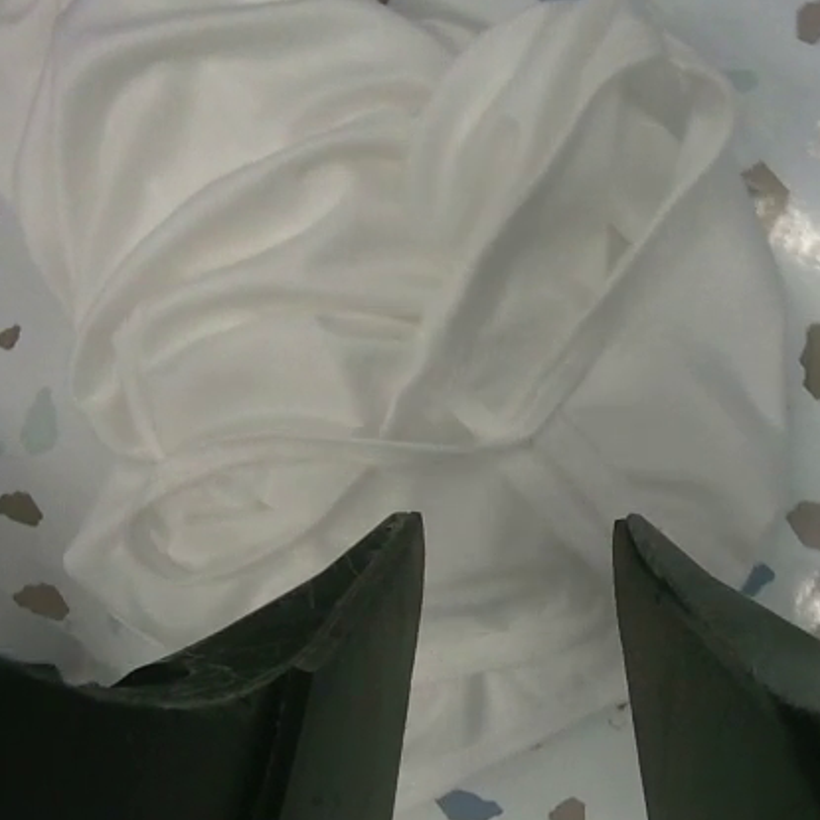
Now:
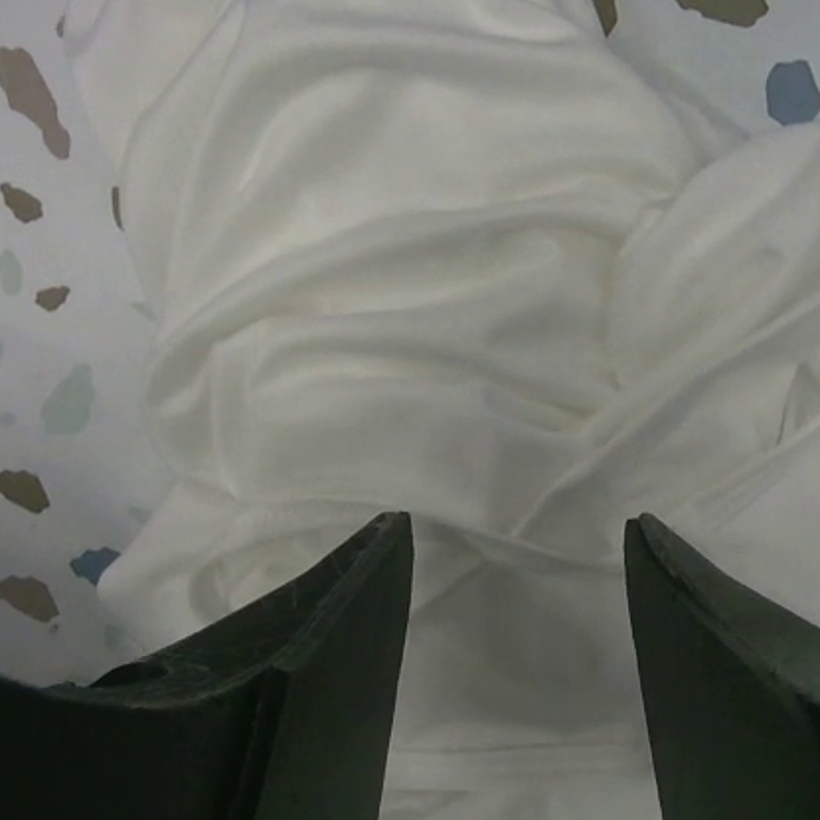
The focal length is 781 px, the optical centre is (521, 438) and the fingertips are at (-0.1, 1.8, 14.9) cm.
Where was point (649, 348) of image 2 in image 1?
[447, 242]
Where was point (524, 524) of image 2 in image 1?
[387, 425]
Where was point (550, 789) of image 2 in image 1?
[490, 672]
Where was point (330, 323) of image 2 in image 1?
[190, 287]
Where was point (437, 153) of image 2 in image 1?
[236, 117]
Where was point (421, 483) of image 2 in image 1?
[296, 409]
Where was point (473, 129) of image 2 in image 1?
[258, 89]
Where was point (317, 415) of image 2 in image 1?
[195, 368]
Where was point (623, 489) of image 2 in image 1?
[466, 377]
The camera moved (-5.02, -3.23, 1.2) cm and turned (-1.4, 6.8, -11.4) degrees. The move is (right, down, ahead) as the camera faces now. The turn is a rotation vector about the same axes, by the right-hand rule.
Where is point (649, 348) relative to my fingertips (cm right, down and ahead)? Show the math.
Same point in image 1: (447, 242)
Lens distortion: small
Without the rotation = (447, 242) rotated by (1.4, -6.8, 11.4) degrees = (395, 198)
Disparity in x = 395 - 649 = -254 px
Pixels from centre = 395 - 521 = -126 px
Depth = (focal length × move right - pixels from centre × move ahead) / disparity = (781 × (-5.02) - (-126) × 1.2) / (-254) = (-3920.62 - (-151.2)) / (-254) = -3769.42 / (-254) = 14.8 cm
Right of the camera = (x - centre x) × depth / focal length = (649 - 521) × 14.8 / 781 = 2.4 cm
Down from the camera = (y - centre y) × depth / focal length = (348 - 438) × 14.8 / 781 = -1.7 cm
From the fingertips = (right, down, depth) - fingertips = (2.4, -1.7, 14.8) - (-0.1, 1.8, 14.9) = (2.5, -3.5, -0.1) cm
Would closing now pinch that exact spot? no
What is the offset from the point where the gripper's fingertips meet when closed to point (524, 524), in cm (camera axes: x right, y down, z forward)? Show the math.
Same point in image 1: (387, 425)
Lens distortion: small
Without the rotation = (387, 425) rotated by (1.4, -6.8, 11.4) degrees = (297, 369)
Disparity in x = 297 - 524 = -227 px
Pixels from centre = 297 - 521 = -224 px
Depth = (focal length × move right - pixels from centre × move ahead) / disparity = (781 × (-5.02) - (-224) × 1.2) / (-227) = (-3920.62 - (-268.8)) / (-227) = -3651.82 / (-227) = 16.1 cm
Right of the camera = (x - centre x) × depth / focal length = (524 - 521) × 16.1 / 781 = 0.1 cm
Down from the camera = (y - centre y) × depth / focal length = (524 - 438) × 16.1 / 781 = 1.8 cm
From the fingertips = (right, down, depth) - fingertips = (0.1, 1.8, 16.1) - (-0.1, 1.8, 14.9) = (0.2, 0.0, 1.2) cm
Would closing now pinch that exact spot? maybe
